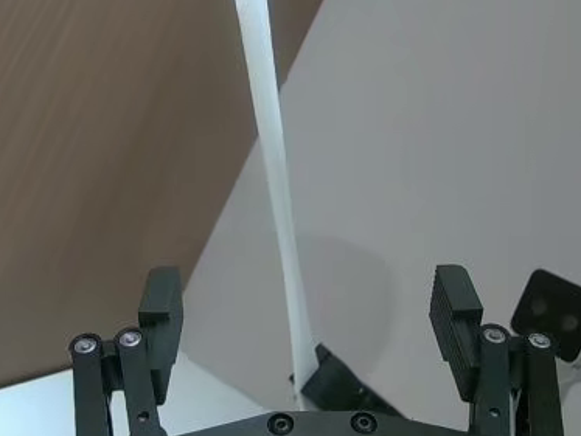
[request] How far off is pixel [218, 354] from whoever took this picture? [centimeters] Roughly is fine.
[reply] Roughly 89 centimeters.
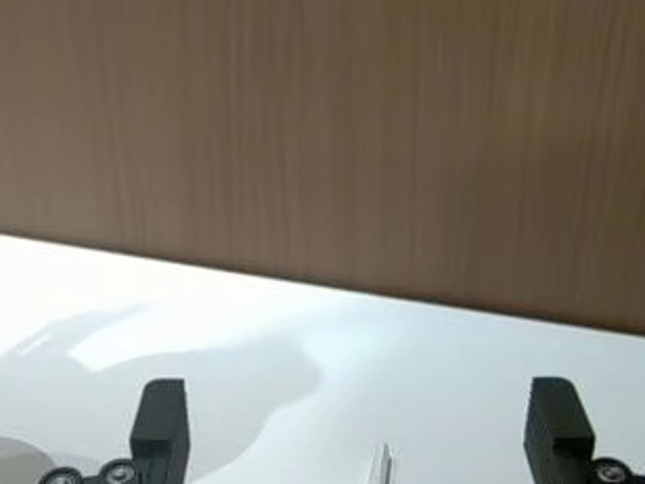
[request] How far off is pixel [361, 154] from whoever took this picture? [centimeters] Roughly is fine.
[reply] Roughly 44 centimeters.
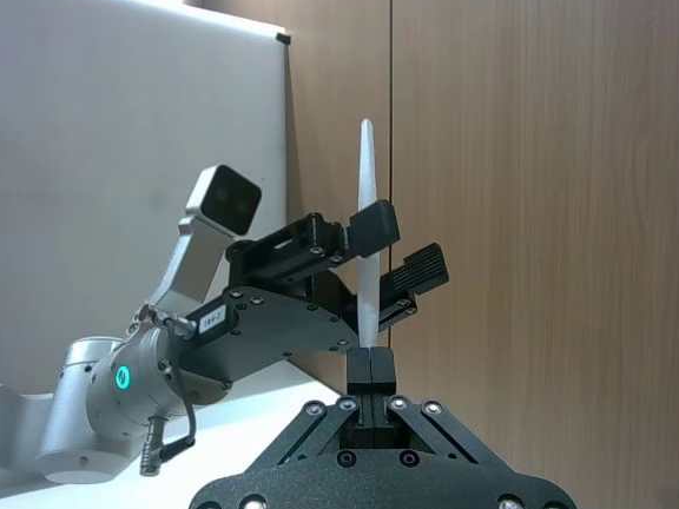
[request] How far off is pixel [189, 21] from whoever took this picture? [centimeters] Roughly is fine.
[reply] Roughly 80 centimeters.
